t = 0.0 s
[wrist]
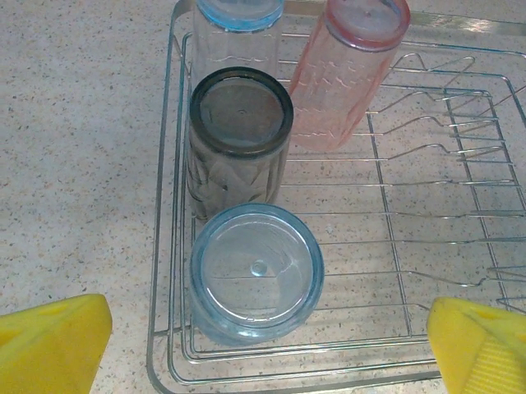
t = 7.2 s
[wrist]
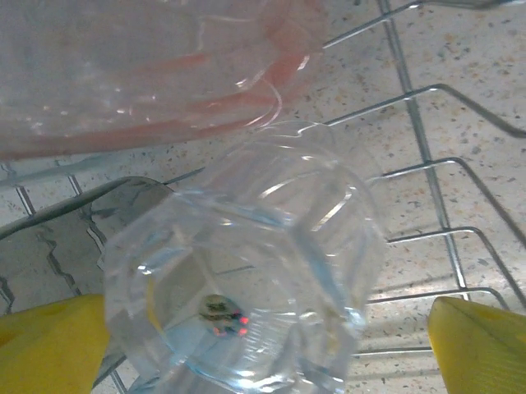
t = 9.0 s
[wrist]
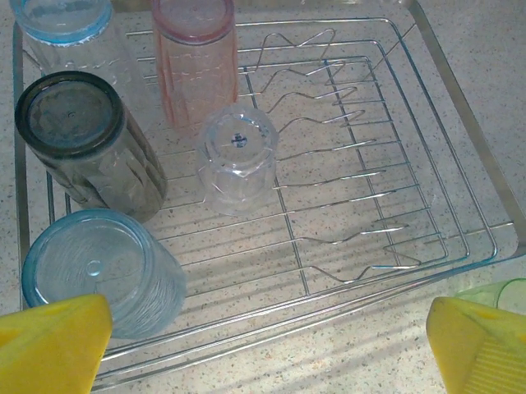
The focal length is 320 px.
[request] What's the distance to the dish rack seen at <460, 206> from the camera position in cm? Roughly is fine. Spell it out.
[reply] forty-one centimetres
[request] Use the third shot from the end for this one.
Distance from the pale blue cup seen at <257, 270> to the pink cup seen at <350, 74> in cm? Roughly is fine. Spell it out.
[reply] seventeen centimetres
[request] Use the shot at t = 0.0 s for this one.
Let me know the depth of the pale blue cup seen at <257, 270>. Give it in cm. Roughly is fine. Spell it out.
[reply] fifteen centimetres
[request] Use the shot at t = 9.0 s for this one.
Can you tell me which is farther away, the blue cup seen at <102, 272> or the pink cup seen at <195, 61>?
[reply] the pink cup
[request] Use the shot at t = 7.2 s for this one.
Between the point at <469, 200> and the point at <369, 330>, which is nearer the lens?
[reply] the point at <469, 200>
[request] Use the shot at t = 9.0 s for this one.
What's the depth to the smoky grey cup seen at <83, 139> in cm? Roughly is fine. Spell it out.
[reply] nineteen centimetres
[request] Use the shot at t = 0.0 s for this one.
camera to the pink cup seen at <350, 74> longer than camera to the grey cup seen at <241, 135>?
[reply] yes
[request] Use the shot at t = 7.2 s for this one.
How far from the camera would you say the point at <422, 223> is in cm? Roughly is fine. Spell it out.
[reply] seventeen centimetres
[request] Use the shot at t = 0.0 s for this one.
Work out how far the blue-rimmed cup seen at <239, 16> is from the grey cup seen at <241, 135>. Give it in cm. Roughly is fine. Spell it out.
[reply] nine centimetres
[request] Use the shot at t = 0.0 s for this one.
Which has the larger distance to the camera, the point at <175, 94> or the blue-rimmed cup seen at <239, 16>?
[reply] the point at <175, 94>
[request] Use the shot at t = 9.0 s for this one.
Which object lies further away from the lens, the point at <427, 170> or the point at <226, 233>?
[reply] the point at <427, 170>
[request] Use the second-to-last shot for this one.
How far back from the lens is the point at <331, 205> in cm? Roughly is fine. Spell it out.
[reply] eighteen centimetres
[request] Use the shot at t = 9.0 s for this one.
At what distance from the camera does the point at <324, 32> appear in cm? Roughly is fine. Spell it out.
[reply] forty-six centimetres
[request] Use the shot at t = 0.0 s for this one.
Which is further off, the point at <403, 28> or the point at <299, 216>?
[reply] the point at <299, 216>
